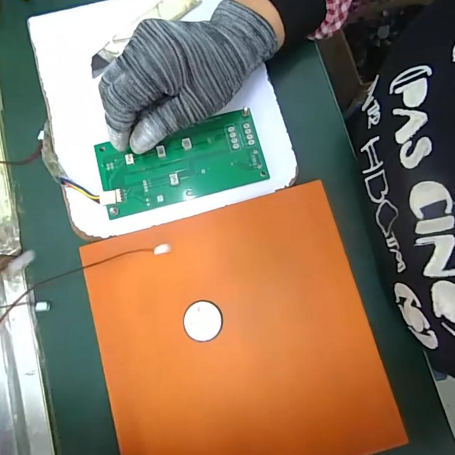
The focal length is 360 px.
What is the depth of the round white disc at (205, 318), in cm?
27.5
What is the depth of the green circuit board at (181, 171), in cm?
30.2
